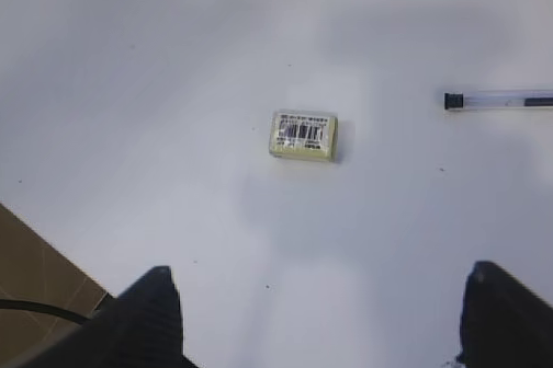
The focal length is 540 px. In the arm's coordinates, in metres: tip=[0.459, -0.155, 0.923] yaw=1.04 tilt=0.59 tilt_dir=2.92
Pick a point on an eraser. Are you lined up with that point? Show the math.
Eraser: at (304, 136)
Going straight down, the gripper lands at: (371, 254)
Offset right in the image ≈ -0.032 m
Offset up in the image ≈ 0.058 m
Image right, in the arm's axes = (cos(yaw), sin(yaw)) = (cos(1.04), sin(1.04)) = (0.506, 0.862)
Image up, in the arm's axes = (-sin(yaw), cos(yaw)) = (-0.862, 0.506)
Move = offset right * image right + offset up * image up = -0.032 * (0.506, 0.862) + 0.058 * (-0.862, 0.506) = (-0.066, 0.002) m
New position = tip + move = (0.459, -0.155) + (-0.066, 0.002) = (0.393, -0.153) m
Distance to move = sqrt((-0.066)^2 + 0.002^2) = 0.066 m
Lined up (within 0.02 m)? 0.066 >= 0.02, so no
